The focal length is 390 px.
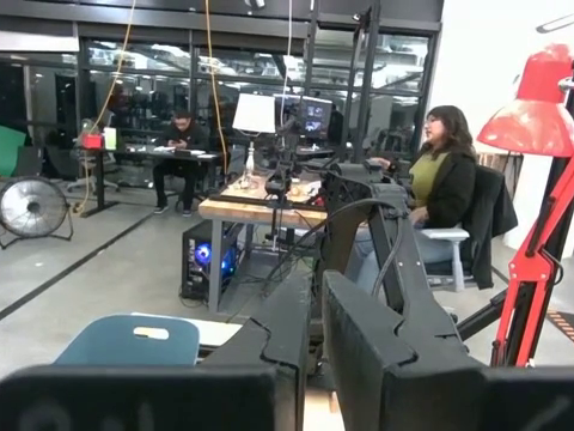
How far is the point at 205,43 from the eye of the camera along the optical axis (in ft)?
15.591

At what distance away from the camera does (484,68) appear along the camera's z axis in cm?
426.1

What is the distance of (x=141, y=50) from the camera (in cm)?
479.4

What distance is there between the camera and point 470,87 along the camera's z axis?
438.3 centimetres

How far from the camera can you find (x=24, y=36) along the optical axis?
4742 mm

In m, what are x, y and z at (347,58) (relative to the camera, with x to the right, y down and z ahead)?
(0.730, -1.905, 4.712)

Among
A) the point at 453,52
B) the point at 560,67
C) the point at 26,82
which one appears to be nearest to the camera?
the point at 560,67

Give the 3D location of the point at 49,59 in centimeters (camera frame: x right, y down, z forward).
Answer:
(-300.2, -197.2, 482.1)

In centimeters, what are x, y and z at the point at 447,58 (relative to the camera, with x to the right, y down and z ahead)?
(188.1, -184.0, 455.0)

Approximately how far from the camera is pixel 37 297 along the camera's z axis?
8.420ft

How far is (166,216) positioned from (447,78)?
12.118ft

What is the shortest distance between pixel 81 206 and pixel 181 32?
7.910 ft

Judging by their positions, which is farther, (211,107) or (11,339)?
(211,107)

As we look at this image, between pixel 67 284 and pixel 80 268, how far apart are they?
11.53 inches

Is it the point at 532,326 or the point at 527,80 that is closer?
the point at 527,80

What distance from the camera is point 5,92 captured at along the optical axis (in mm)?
4894

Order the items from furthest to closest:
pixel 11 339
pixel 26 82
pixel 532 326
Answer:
pixel 26 82 → pixel 11 339 → pixel 532 326

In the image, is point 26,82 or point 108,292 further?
point 26,82

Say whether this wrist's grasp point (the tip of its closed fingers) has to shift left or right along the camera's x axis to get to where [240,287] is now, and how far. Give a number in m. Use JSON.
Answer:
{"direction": "left", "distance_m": 0.318}

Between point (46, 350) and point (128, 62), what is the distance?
390.2 cm

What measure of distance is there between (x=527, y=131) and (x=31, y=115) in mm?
5903

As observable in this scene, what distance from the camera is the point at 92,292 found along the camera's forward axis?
2.675 meters

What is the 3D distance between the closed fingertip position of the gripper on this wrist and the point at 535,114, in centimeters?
51.7

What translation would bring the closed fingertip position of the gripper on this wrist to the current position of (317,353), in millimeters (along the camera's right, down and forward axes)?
(47, 233, 598)

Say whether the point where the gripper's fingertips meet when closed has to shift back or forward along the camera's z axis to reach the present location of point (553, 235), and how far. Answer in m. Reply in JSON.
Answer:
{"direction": "forward", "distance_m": 0.434}

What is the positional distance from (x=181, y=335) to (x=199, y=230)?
1.979m

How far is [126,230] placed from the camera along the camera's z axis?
13.050ft
